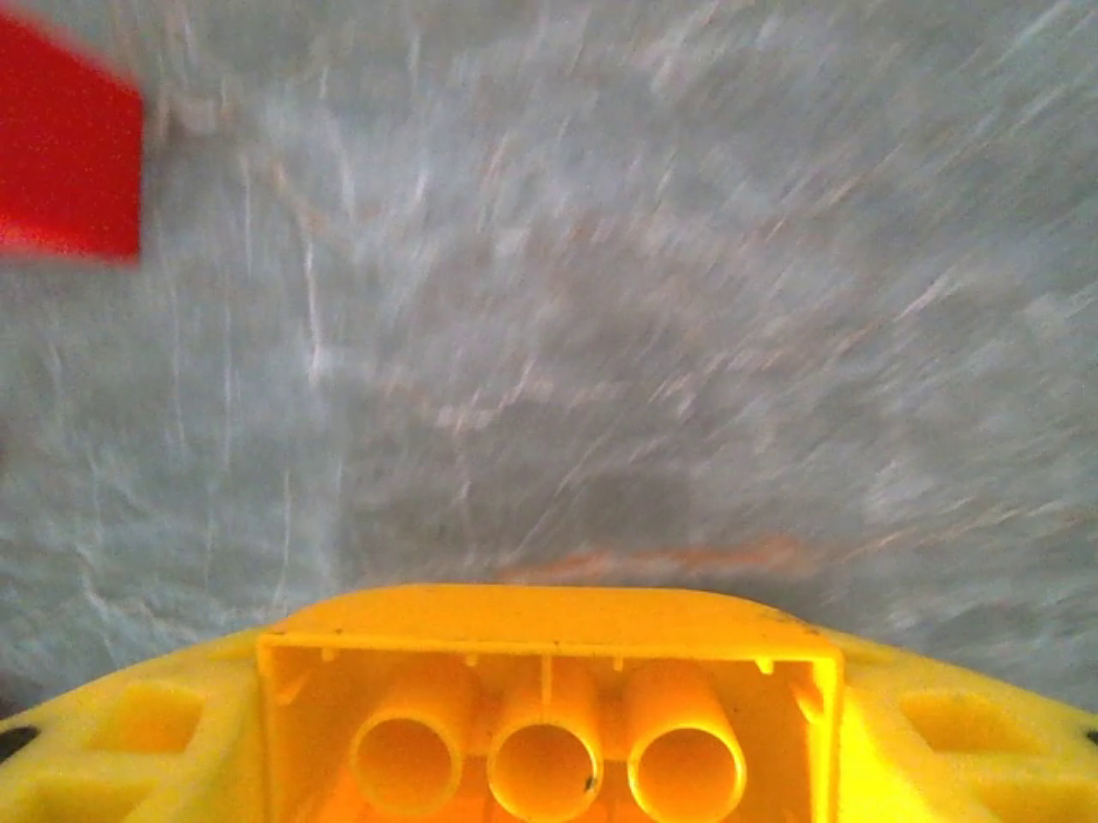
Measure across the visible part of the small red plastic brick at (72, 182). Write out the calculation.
Real size ≈ 3.2 cm
Edge pixels: (72, 48), (72, 256)
Size in the image = 256 − 48 = 208 px
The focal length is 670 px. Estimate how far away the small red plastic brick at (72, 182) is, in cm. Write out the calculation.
Distance from the camera = focal length × real size ÷ size in the image = 670 × 3.2 ÷ 208 = 10.3 cm
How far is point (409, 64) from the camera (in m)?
0.115
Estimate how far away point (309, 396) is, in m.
0.117
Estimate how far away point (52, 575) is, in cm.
12.3
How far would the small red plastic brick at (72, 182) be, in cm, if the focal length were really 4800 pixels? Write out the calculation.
Distance from the camera = focal length × real size ÷ size in the image = 4800 × 3.2 ÷ 208 = 73.8 cm
